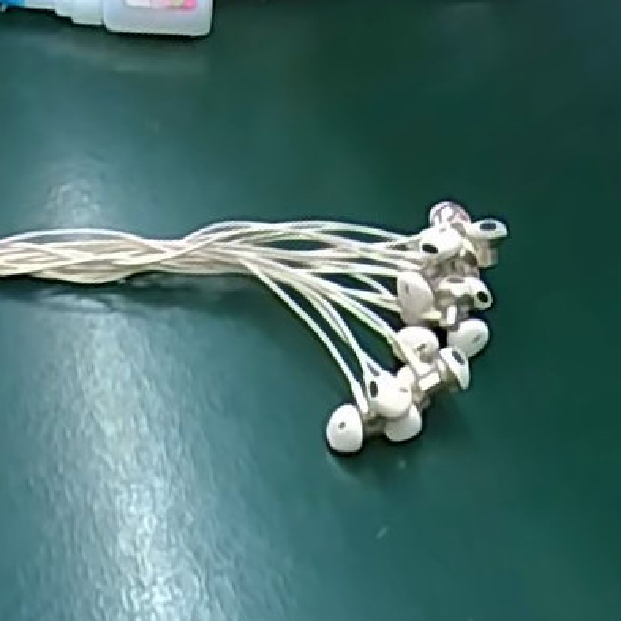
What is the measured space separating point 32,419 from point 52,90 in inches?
10.05

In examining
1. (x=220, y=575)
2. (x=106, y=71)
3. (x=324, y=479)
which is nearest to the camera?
(x=220, y=575)

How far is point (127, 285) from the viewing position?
15.87 inches

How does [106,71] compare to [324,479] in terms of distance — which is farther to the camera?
[106,71]

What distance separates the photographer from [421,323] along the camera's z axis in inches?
14.85

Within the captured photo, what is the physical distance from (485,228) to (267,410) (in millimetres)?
109

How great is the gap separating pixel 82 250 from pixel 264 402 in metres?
0.096

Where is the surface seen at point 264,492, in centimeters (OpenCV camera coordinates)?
(-1.5, 6.0, 33.9)

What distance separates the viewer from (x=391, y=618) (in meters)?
0.313

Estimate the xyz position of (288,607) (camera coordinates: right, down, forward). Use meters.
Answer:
(-0.007, 0.089, 0.312)

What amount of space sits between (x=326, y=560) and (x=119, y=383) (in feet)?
0.325

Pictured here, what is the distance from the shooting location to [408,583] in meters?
0.322

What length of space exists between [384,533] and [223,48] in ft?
1.049

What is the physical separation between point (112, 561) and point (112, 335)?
98 millimetres

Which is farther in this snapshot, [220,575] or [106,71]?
[106,71]

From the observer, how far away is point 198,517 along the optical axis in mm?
329

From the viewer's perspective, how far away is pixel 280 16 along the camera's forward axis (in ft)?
1.906

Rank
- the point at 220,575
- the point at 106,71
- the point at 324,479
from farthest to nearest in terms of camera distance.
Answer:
the point at 106,71 → the point at 324,479 → the point at 220,575

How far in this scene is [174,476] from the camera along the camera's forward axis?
0.341 metres

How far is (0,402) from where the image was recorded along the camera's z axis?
355mm

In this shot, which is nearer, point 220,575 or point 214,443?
point 220,575

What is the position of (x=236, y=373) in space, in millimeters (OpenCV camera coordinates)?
(-27, 23, 375)

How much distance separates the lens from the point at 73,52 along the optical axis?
53.5 cm
